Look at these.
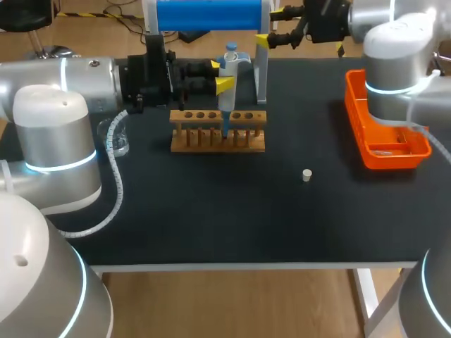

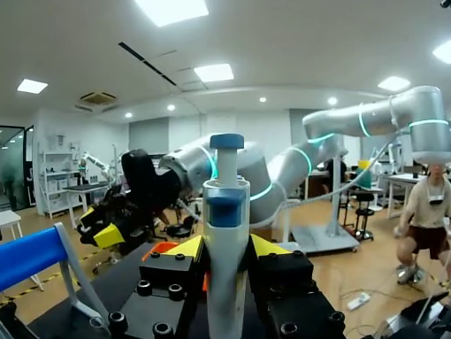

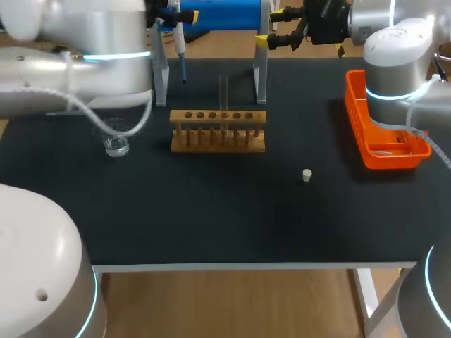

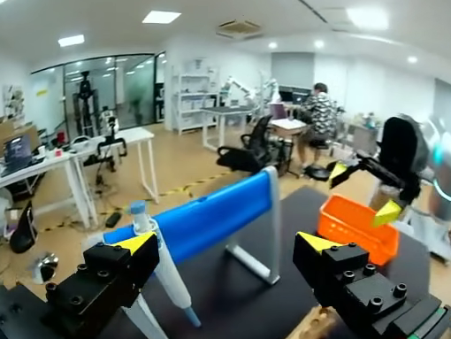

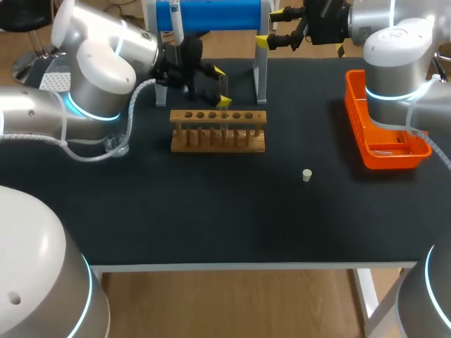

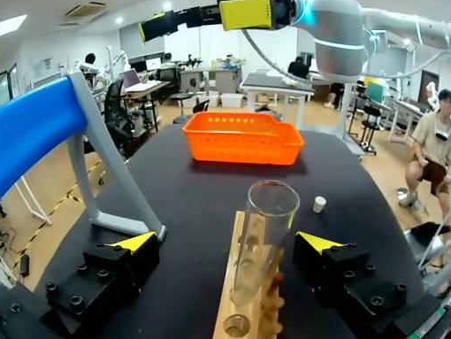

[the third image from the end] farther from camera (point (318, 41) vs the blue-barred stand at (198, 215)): point (318, 41)
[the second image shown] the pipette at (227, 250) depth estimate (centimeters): 9
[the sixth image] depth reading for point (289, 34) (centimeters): 384
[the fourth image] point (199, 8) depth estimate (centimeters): 224
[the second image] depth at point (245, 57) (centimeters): 245
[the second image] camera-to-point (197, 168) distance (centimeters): 37
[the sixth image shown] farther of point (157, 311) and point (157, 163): point (157, 163)
